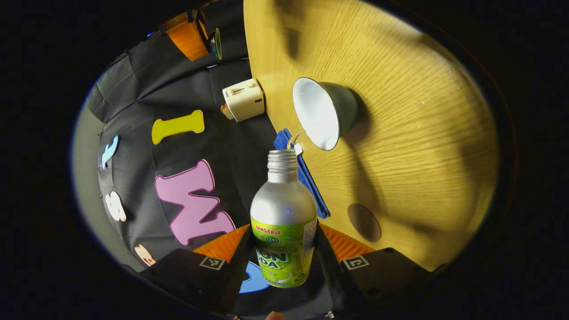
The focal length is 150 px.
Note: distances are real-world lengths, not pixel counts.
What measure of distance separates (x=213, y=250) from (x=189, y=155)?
633 millimetres

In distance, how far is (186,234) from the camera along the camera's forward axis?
0.431 metres

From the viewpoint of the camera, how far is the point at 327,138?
11.8cm

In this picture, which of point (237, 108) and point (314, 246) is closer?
point (314, 246)

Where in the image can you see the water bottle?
(283, 222)

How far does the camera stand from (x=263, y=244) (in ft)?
0.344

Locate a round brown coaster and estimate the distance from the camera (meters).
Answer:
[363, 222], 0.185 meters

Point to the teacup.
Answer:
[324, 112]

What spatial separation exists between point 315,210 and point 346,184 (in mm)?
109

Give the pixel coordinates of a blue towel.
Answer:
[302,173]

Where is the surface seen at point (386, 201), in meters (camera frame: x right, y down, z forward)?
(0.105, 0.046, 0.120)

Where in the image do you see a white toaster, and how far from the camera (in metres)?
(243, 99), 0.536 metres

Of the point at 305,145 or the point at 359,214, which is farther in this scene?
the point at 305,145

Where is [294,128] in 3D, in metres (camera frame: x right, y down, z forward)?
(0.018, -0.098, 0.350)

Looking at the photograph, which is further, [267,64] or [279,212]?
[267,64]

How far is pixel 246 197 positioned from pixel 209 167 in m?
0.221

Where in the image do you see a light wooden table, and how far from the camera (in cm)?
(400,134), 7.7 cm

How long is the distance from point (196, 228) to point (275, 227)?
1.891 feet

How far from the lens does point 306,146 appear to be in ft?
1.044

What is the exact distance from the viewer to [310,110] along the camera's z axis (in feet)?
0.413

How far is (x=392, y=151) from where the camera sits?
0.304ft

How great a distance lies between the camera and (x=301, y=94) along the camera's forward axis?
0.116 metres

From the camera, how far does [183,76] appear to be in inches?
24.05
